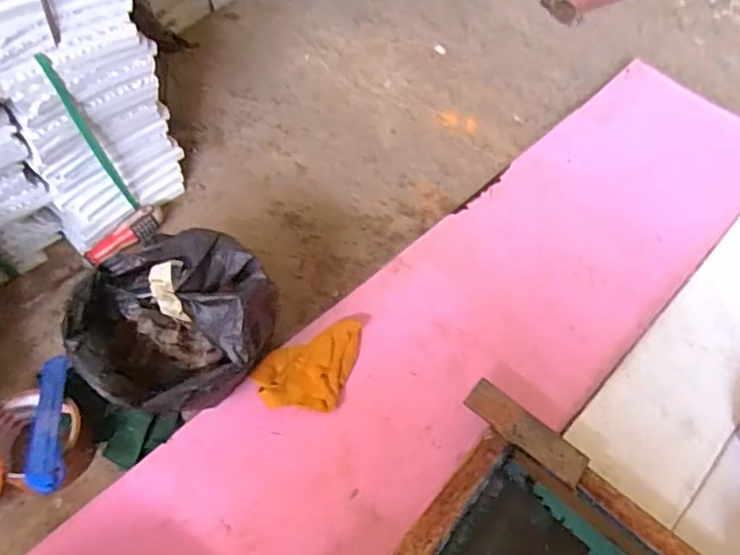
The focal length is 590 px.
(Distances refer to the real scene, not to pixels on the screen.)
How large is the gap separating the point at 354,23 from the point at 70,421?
71.4 centimetres

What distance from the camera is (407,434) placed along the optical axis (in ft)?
1.95

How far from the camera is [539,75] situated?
898 mm

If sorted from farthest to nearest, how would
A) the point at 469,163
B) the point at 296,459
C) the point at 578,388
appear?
the point at 469,163 → the point at 578,388 → the point at 296,459

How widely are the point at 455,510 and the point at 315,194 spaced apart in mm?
424

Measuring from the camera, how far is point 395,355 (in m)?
0.64

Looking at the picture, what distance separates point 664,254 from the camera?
73.1 centimetres

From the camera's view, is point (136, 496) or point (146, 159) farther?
point (146, 159)

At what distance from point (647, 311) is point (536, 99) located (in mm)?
369

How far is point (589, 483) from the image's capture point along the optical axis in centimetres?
54.5

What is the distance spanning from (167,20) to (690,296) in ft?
2.66

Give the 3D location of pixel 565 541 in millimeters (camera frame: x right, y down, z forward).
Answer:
(182, 247, 549)

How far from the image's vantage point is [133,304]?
21.56 inches

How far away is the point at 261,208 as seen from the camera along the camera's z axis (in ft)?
2.46

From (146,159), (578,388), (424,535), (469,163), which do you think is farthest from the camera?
(469,163)

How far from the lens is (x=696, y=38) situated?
3.158ft

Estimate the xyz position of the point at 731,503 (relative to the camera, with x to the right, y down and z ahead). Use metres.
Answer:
(0.358, 0.224, 0.581)

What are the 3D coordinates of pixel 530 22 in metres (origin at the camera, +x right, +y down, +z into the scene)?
(0.260, -0.415, 0.954)

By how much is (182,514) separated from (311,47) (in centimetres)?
68.0

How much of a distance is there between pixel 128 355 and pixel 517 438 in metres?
0.37

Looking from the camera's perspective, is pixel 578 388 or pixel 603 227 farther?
pixel 603 227

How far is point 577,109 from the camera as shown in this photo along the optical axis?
85.3 centimetres

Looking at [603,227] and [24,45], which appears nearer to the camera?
[24,45]
